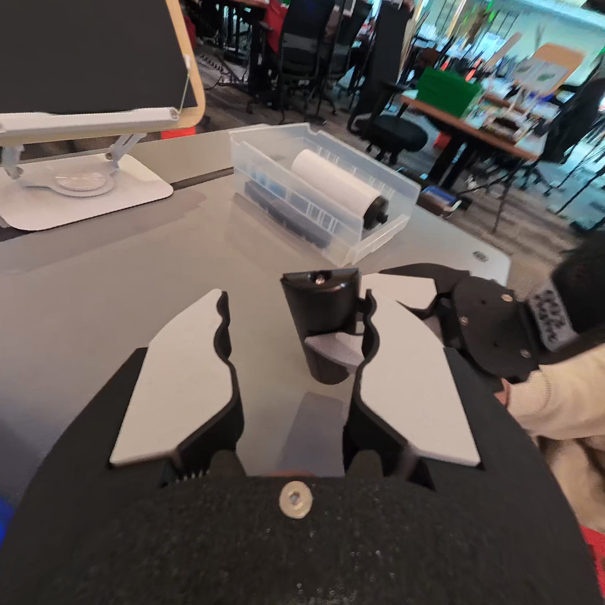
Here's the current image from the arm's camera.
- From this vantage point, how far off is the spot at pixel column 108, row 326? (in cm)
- Relative to the camera, the spot at pixel column 108, row 326 sits at a depth of 29.4 centimetres.
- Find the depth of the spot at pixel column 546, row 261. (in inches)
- Along the camera's viewing axis, the spot at pixel column 546, row 261 is 90.0 inches out.
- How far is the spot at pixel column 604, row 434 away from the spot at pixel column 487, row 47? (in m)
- The vector from the spot at pixel column 604, row 434 to the spot at pixel column 487, row 47 has a length of 6.706 metres.
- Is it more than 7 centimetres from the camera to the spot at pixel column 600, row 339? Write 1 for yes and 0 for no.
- 1
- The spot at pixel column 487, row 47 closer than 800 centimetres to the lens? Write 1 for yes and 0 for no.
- 1
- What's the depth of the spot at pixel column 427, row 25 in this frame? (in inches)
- The camera sees the spot at pixel column 427, row 25 at a depth of 193.5 inches.
